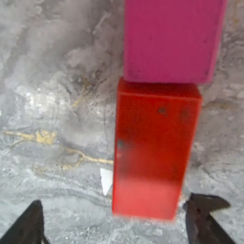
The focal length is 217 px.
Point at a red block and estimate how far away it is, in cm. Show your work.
Location: (155, 146)
Endpoints: (114, 146), (189, 153)
Apparent size = √((189 - 114)² + (153 - 146)²) = 75 px
Actual size ≈ 2.8 cm
Distance = focal length · actual size / apparent size = 217 · 2.8 / 75 = 8.1 cm
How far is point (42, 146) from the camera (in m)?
0.104
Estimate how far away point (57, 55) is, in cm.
8.4
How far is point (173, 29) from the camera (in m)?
0.062
